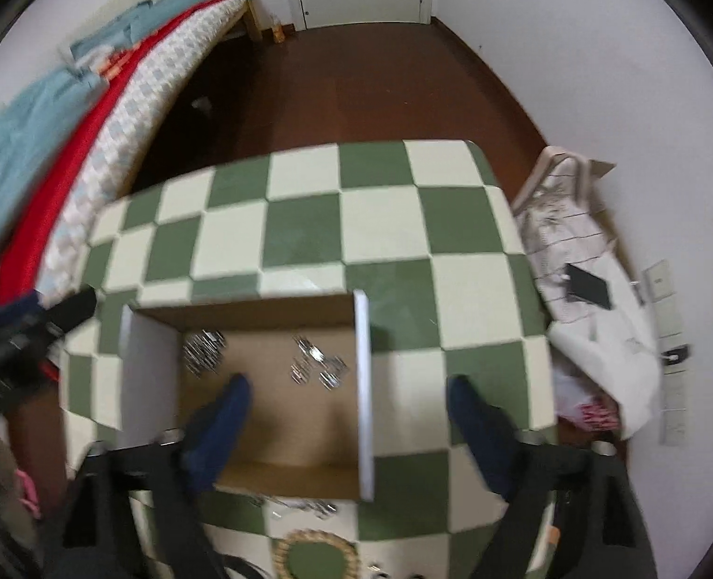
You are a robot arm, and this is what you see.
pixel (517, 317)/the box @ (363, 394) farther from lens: pixel (517, 317)
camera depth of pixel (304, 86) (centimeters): 103.3
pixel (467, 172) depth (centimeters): 27.3
